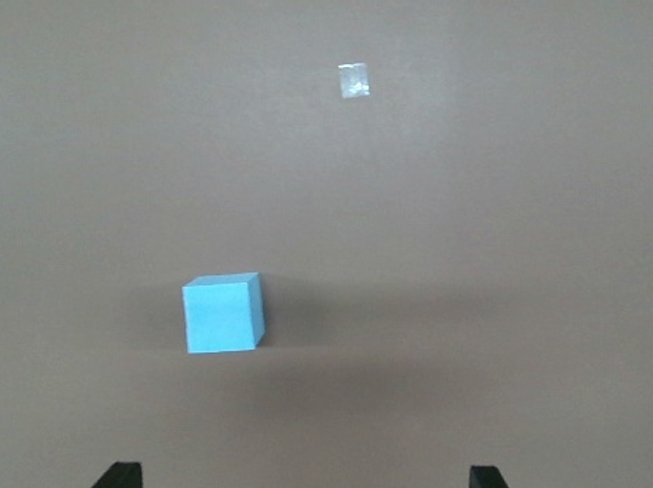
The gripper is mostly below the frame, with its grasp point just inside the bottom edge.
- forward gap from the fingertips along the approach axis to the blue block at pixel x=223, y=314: 12.7 in.
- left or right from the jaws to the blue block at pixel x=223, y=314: Left.
